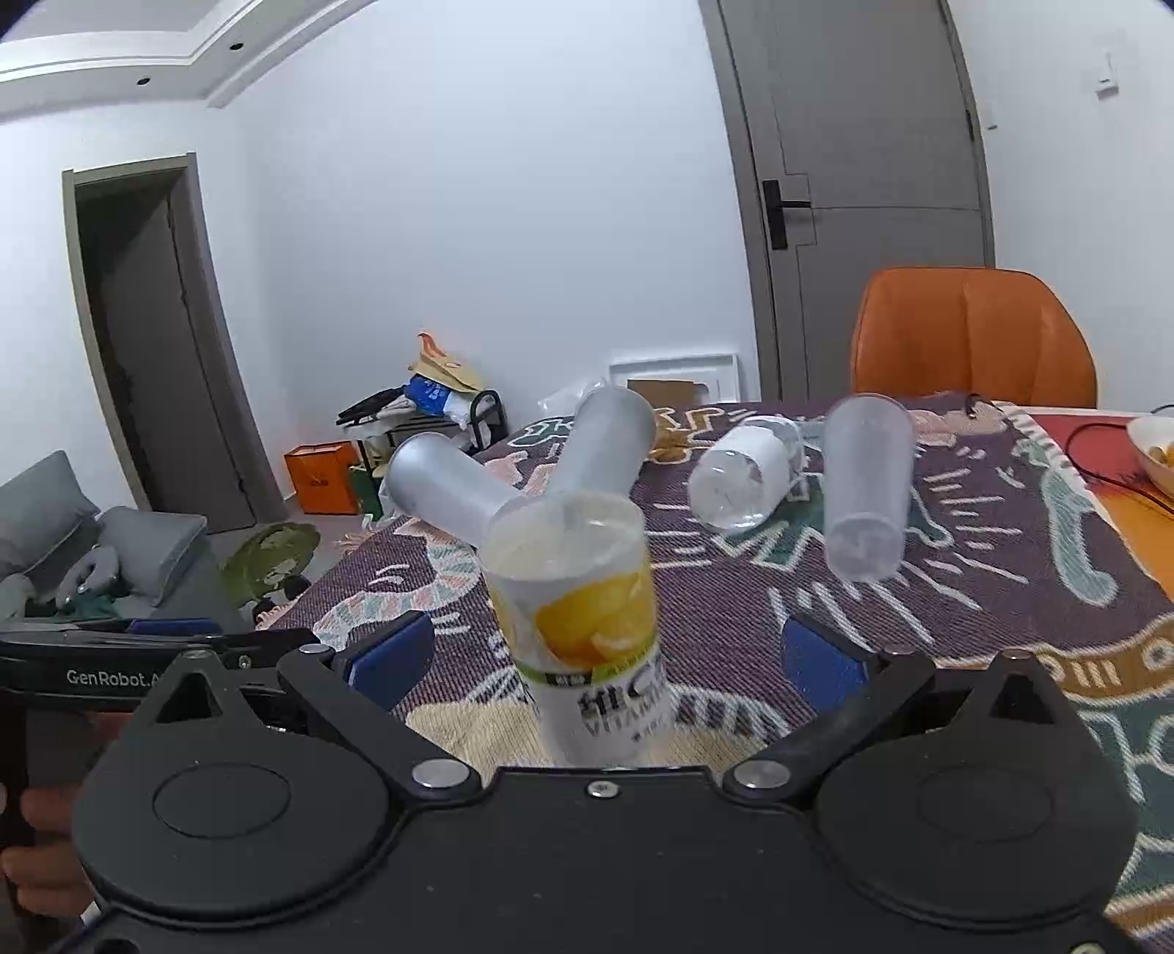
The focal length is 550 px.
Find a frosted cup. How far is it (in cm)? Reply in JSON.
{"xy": [866, 428], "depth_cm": 37.7}
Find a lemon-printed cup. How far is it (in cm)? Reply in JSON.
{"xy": [564, 561], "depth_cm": 17.9}
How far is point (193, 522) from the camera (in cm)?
125.1
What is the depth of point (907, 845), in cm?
3.9
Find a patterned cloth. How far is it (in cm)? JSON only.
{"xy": [1012, 558], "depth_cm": 30.2}
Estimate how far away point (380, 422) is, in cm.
202.6
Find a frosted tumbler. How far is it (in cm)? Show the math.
Pixel: (613, 435)
Endpoints: (571, 434), (643, 462)
Size in the image = √((643 - 571)² + (462 - 434)²) = 77 px
True size ≈ 6.8 cm
Distance = focal length × true size / size in the image = 550 × 6.8 / 77 = 48.6 cm
